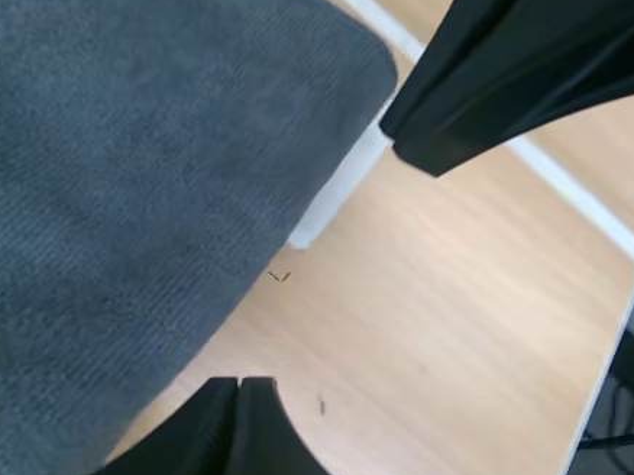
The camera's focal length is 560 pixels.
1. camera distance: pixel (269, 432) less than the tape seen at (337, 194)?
yes
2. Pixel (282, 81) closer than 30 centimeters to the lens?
yes
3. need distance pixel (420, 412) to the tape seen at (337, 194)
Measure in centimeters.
about 9.3 centimeters
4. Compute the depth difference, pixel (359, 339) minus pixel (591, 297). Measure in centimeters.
about -5.4 centimeters
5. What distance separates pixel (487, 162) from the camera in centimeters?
about 27.2 centimeters
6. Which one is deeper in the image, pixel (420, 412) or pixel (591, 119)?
pixel (591, 119)
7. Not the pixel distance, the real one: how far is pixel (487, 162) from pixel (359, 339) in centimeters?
about 11.2 centimeters
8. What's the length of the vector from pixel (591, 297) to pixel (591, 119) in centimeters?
about 10.2 centimeters
